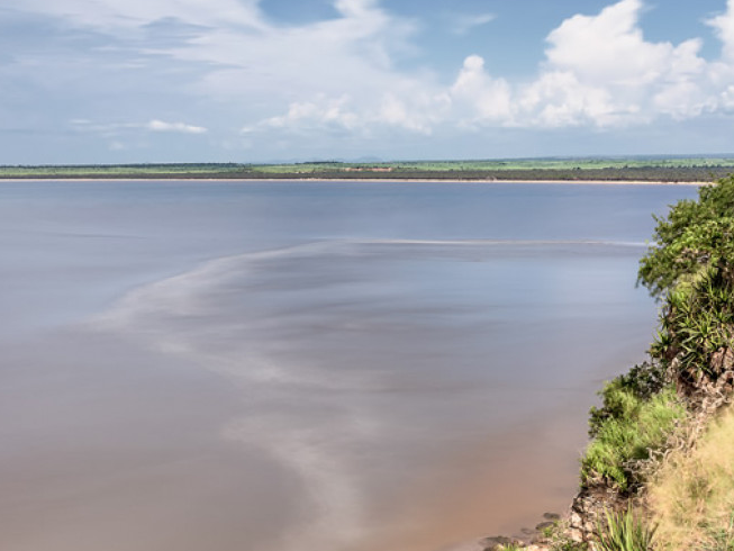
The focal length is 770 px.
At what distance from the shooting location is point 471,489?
19110 millimetres

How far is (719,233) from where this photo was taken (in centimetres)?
2303

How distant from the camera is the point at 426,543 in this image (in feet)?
53.5

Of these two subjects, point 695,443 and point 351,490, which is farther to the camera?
point 351,490

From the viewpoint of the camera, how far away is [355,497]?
1883cm

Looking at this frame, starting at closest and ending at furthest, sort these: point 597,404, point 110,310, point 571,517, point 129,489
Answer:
point 571,517
point 129,489
point 597,404
point 110,310

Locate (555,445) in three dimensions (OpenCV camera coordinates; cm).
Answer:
(545, 496, 2201)

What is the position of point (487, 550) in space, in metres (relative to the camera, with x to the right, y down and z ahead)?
(2.52, 5.79, 15.87)

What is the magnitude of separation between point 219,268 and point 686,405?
158 feet

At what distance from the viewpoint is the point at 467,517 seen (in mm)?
17500

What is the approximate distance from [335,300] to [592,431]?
2699 centimetres

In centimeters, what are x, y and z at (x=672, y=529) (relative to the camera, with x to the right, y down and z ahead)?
(404, 337, 1005)

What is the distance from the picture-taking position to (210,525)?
17.3 meters

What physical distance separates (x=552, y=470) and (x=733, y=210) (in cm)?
1720

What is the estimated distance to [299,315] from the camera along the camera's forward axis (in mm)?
41120

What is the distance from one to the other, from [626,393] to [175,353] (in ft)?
66.7

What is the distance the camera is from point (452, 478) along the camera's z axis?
64.9 ft

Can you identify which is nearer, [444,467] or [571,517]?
[571,517]

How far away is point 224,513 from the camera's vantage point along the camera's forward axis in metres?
18.0

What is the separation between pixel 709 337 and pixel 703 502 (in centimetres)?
750

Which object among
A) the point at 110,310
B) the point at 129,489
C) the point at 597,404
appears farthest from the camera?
the point at 110,310

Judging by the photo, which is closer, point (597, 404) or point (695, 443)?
point (695, 443)

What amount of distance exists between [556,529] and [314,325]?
2402 centimetres
